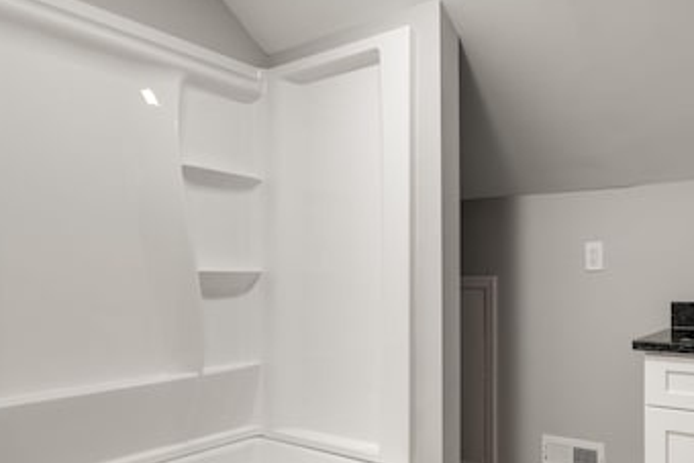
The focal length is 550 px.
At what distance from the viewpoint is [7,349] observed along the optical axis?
1.82 meters

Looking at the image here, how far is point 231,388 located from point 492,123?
5.01 feet

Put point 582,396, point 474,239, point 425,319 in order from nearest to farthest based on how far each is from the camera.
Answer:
point 425,319 < point 582,396 < point 474,239

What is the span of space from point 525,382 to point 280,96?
166 cm

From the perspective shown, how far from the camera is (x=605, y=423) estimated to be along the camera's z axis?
211 centimetres

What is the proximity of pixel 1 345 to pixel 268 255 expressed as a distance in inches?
37.0

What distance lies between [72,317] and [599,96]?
6.38 ft

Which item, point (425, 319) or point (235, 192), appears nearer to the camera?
point (425, 319)

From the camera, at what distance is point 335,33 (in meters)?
2.26

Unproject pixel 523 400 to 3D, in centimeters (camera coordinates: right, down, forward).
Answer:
(83, 80, 239)

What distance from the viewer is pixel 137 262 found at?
6.90 ft

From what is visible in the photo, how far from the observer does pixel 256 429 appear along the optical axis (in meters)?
2.34

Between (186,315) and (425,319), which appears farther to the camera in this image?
(186,315)

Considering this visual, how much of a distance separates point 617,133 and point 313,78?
1.24m

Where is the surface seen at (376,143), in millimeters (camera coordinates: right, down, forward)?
(130, -321, 2092)

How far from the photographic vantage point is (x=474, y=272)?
2636 millimetres

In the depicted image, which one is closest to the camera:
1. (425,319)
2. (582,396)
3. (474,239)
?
(425,319)

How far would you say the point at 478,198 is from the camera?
2.65m

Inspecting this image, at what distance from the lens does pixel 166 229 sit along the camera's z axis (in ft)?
7.10

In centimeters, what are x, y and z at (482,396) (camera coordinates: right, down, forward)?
(67, 81, 253)

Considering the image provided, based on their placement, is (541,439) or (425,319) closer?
(425,319)

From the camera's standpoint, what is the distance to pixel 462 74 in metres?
2.17

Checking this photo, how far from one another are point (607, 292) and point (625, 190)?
441 millimetres
